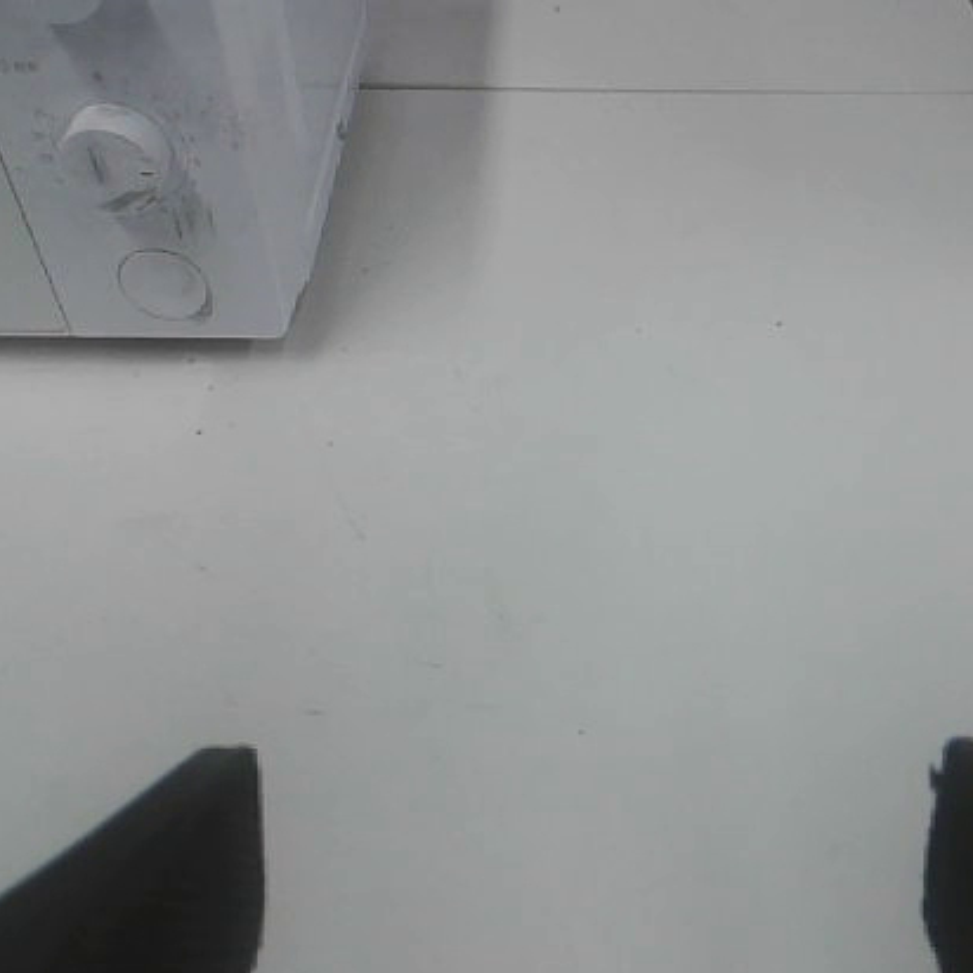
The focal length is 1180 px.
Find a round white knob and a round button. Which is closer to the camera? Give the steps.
Round white knob: pixel (116, 154), depth ≈ 42.9 cm
Round button: pixel (164, 282), depth ≈ 49.1 cm
Depths: 42.9 < 49.1
Closer: round white knob
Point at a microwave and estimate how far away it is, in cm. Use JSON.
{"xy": [69, 166], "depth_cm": 43.3}
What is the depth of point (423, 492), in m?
0.476
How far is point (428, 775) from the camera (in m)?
0.392
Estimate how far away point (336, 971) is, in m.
0.349
